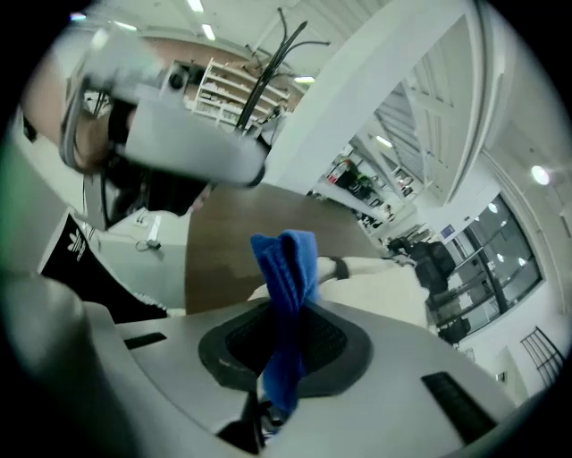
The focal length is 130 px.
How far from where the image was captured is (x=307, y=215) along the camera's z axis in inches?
18.26

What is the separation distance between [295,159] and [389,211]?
4628 mm

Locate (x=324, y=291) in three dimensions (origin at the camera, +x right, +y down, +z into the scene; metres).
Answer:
(0.037, 0.065, 0.132)

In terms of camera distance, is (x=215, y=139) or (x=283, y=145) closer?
(x=215, y=139)

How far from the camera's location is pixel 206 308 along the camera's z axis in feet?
0.51

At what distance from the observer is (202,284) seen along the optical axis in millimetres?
172

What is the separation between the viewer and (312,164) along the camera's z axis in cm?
59.8

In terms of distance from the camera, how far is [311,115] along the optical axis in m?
0.45

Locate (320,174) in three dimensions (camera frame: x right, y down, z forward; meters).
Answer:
(0.162, -0.287, 0.671)

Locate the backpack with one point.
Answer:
(389, 289)

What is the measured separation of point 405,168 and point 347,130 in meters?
2.18

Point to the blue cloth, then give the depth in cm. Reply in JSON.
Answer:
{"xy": [286, 269], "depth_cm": 8.5}

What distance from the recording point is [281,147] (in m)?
0.61

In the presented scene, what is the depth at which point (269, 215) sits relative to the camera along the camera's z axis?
353mm

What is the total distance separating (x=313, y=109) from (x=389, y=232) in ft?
17.76

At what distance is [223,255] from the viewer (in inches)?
8.68

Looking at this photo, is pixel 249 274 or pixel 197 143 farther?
pixel 249 274

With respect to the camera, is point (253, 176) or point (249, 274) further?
point (249, 274)

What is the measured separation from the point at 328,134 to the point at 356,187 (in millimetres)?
945
